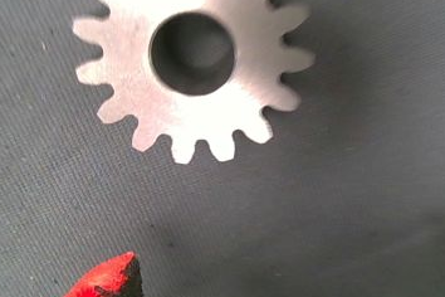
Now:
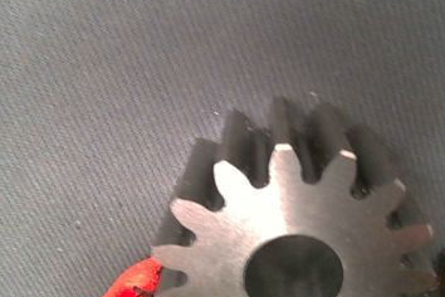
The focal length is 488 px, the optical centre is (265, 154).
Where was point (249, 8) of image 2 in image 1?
out of view
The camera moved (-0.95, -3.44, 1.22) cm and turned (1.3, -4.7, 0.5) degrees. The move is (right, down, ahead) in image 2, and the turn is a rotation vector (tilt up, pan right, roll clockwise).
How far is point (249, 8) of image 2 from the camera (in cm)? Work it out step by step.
Match in image 1: out of view, so can't triangulate
Estimated depth ≈ 7.9 cm
